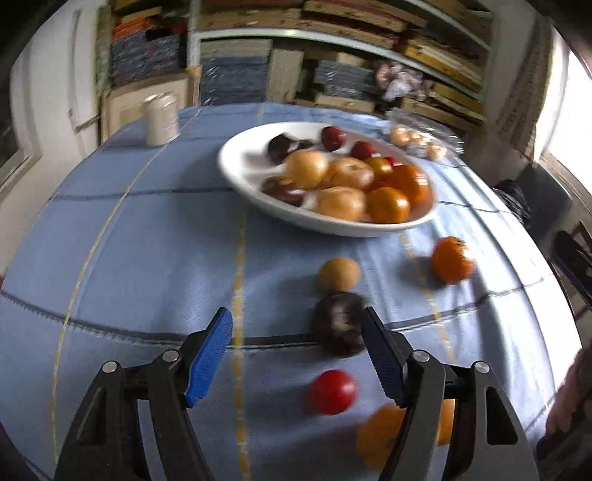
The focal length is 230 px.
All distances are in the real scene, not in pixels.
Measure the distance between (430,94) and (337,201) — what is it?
1.387m

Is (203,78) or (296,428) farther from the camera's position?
(203,78)

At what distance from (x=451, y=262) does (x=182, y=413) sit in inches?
8.14

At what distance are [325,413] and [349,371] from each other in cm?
3.4

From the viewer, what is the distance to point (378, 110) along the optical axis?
114.7cm

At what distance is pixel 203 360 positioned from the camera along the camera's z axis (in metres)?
0.075

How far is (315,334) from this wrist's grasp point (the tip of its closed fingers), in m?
0.019

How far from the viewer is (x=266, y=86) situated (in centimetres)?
101.9

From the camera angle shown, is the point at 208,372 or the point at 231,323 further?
the point at 231,323

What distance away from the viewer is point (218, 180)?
243mm

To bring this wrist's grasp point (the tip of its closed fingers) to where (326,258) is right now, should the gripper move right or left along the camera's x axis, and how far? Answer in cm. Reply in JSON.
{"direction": "right", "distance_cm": 2.4}

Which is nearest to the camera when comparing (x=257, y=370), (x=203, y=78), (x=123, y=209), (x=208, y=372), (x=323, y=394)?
(x=208, y=372)

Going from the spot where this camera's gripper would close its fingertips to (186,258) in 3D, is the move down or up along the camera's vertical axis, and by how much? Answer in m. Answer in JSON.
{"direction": "up", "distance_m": 0.030}

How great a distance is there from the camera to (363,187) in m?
0.214

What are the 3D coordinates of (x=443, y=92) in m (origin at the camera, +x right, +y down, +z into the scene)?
(0.897, -0.982, 0.921)

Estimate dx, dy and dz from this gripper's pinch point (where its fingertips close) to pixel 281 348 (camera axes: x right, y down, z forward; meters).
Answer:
(-0.010, 0.025, 0.002)

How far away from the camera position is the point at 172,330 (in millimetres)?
128

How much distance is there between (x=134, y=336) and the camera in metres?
0.119

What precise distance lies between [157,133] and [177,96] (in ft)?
3.128

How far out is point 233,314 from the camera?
0.472ft

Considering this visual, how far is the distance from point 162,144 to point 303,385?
1.295 feet

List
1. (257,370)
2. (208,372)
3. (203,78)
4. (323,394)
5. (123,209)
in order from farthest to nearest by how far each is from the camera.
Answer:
(203,78), (123,209), (257,370), (323,394), (208,372)

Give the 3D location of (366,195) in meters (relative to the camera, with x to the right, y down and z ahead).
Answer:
(0.061, -0.049, 0.190)

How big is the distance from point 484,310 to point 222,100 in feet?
4.609

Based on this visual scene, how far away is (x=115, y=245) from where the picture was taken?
0.164 metres

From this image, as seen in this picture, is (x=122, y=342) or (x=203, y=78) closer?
(x=122, y=342)

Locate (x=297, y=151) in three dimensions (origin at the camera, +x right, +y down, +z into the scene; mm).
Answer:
(0, -103, 220)
